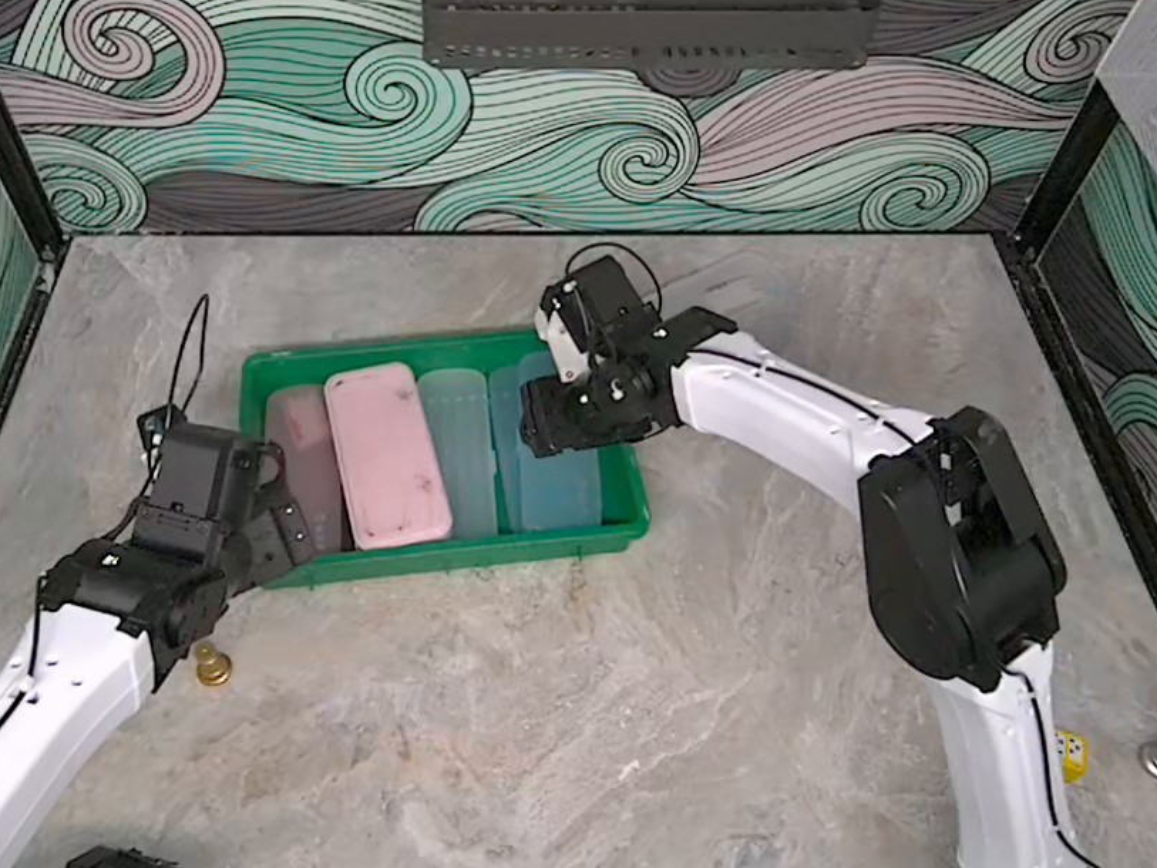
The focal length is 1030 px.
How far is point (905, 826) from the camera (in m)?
0.82
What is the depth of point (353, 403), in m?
1.02
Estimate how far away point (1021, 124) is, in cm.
116.4
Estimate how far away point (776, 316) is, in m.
1.15
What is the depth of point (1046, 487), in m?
1.02
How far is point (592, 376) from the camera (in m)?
0.84
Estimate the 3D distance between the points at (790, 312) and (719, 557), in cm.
32.0
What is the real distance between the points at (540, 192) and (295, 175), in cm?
29.1
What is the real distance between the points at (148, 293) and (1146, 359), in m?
1.08
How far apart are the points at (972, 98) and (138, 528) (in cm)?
97.3
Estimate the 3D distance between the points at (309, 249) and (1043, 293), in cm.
88.3
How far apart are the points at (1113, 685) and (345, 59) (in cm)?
93.5
